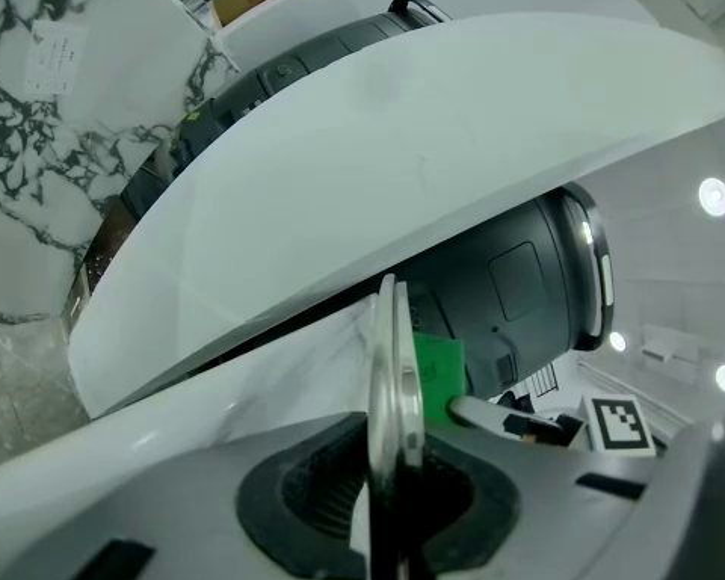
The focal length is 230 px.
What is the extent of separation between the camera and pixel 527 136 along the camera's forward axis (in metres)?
0.15

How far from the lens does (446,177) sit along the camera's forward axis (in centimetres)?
17.2

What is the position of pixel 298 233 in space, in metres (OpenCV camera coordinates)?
(-0.056, -0.049, 0.191)

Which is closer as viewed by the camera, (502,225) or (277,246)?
(277,246)

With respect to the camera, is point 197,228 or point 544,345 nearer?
point 197,228

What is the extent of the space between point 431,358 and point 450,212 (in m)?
0.17

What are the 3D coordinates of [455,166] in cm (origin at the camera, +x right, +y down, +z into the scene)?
(7.7, -10.4, 17.0)

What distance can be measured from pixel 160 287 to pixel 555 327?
770mm

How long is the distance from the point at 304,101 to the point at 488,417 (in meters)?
0.34

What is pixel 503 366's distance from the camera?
502mm

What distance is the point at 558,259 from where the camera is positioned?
43.4cm

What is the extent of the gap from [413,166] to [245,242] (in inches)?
6.36

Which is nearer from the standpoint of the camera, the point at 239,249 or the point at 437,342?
the point at 239,249

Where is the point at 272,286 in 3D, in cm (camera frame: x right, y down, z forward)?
(-8.1, -0.4, 19.7)

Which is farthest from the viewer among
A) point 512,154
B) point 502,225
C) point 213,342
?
point 502,225

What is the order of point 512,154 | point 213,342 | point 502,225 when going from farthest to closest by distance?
1. point 502,225
2. point 213,342
3. point 512,154

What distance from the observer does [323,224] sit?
188mm

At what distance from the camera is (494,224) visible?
1.444 ft

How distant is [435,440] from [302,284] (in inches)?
6.24

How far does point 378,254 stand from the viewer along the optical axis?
195 millimetres

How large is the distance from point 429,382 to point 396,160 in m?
0.22

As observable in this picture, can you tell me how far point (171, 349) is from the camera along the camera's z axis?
0.703 ft

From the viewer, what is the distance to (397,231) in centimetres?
18.2
